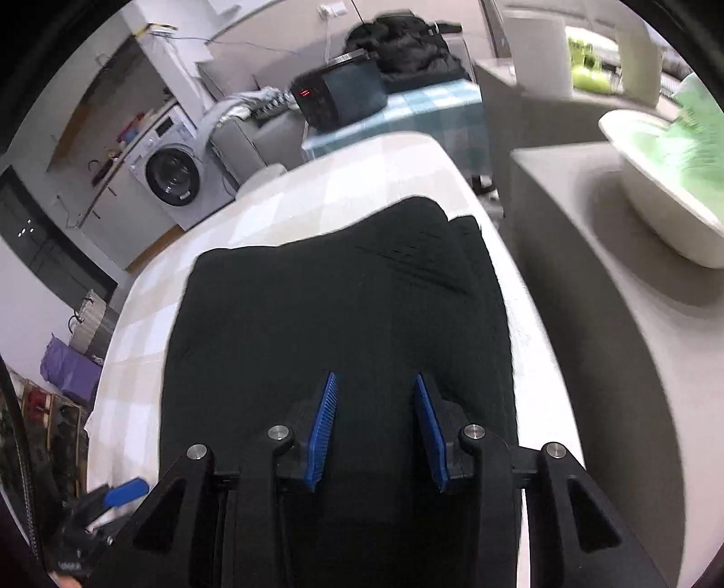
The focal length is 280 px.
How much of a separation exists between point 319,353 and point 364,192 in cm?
19.9

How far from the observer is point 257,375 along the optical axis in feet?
0.60

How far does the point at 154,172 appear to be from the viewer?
1333 millimetres

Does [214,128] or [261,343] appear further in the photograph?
[214,128]

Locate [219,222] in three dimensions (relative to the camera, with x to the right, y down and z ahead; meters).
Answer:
(-0.261, -0.155, 0.415)

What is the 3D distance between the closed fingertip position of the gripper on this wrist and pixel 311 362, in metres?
0.06

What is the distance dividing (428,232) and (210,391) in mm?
208

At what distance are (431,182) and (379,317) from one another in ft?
0.56

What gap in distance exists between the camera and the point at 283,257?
241mm

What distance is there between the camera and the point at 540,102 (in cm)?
24.7

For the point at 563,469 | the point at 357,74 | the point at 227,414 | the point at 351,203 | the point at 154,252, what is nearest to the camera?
the point at 563,469

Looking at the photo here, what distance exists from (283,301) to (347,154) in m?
0.28

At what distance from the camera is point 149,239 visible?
2022 mm

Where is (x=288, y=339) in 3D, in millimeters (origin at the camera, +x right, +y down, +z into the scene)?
(-59, 20, 192)

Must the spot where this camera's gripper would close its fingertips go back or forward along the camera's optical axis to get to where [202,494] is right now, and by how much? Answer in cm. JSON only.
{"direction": "back", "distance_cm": 7.6}

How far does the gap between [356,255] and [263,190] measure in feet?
0.99

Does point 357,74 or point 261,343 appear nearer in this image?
point 261,343

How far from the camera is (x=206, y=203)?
5.938 feet

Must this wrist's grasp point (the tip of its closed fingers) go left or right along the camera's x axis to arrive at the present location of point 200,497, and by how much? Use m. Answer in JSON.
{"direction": "left", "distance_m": 0.047}

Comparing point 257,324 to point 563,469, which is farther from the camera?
point 257,324

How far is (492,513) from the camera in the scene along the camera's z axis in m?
0.05

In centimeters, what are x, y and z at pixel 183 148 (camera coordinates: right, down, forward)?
(-122.6, -106.6, 128.4)

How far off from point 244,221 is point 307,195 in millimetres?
110

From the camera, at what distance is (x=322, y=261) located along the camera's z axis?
0.729 ft

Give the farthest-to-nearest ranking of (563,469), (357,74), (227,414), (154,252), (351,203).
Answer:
(154,252)
(357,74)
(351,203)
(227,414)
(563,469)

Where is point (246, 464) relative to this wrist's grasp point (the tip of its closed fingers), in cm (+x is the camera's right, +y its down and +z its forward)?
(-3.6, 0.6, -6.5)

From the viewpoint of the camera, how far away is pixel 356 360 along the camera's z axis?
165 mm
